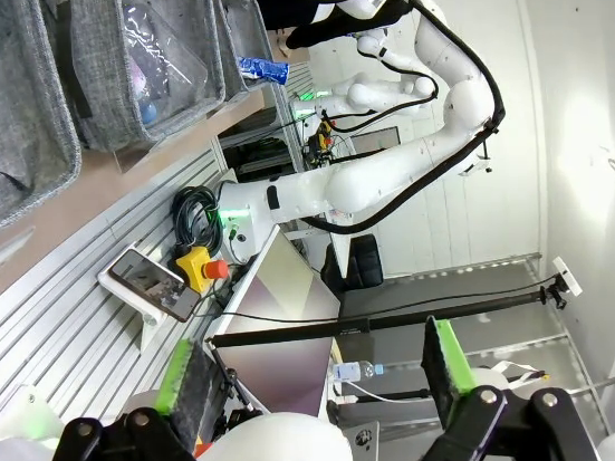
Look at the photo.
the blue can at pixel (x=262, y=67) camera distance: 2.7 ft.
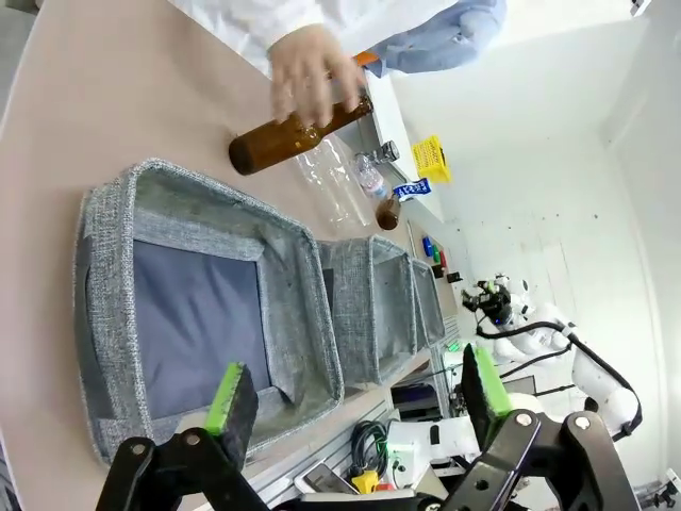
the spot at pixel (x=408, y=39) camera distance: 3.6 ft.
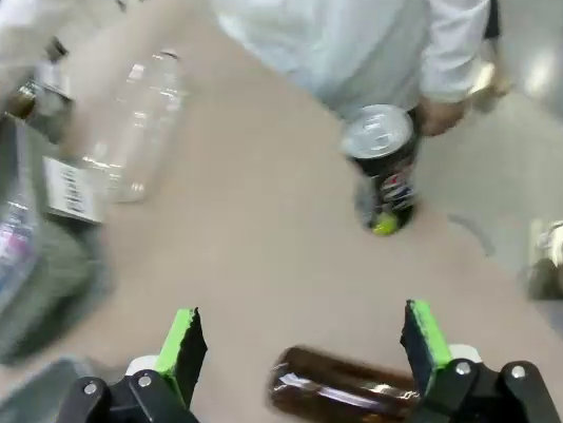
the spot at pixel (x=190, y=101) camera distance: 1.7 ft.
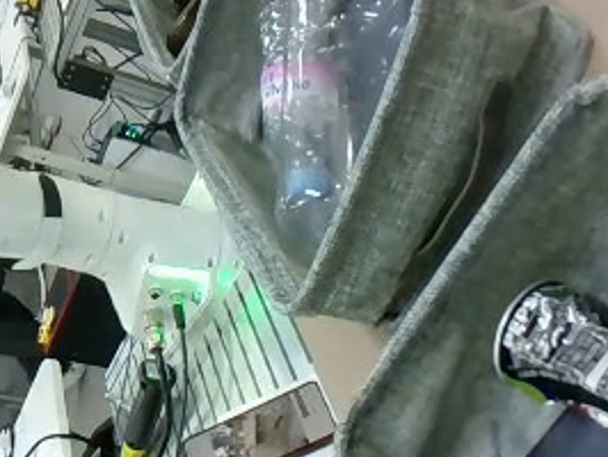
the spot at pixel (x=568, y=60) camera distance: 1.4 ft.
